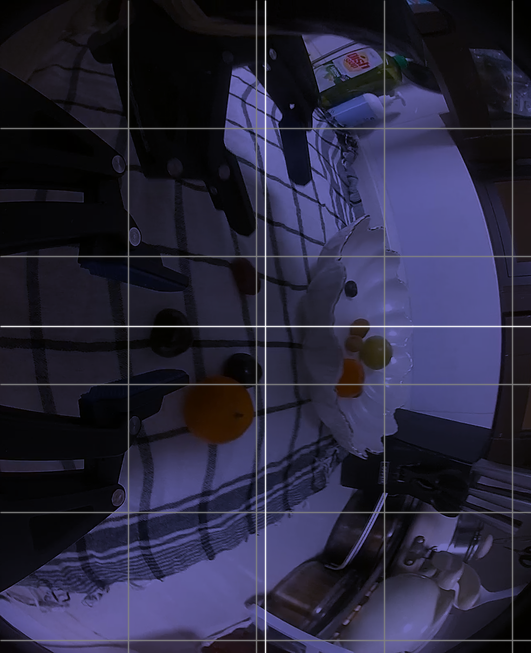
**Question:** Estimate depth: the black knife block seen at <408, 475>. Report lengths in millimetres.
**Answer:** approximately 250 mm

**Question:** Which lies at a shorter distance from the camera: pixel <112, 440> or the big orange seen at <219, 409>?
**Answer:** pixel <112, 440>

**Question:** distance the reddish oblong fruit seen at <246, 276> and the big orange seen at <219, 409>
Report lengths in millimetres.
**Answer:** approximately 101 mm

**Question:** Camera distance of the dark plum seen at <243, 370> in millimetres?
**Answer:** approximately 177 mm

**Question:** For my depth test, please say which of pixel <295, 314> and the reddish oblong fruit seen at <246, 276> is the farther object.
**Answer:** pixel <295, 314>

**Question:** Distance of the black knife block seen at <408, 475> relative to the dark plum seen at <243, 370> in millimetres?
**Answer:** approximately 288 mm

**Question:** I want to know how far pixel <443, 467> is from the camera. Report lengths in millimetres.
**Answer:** approximately 205 mm

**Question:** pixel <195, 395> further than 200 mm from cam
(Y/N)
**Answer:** N

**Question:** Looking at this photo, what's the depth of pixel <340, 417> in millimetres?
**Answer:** approximately 184 mm

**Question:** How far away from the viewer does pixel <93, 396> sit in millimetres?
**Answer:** approximately 69 mm

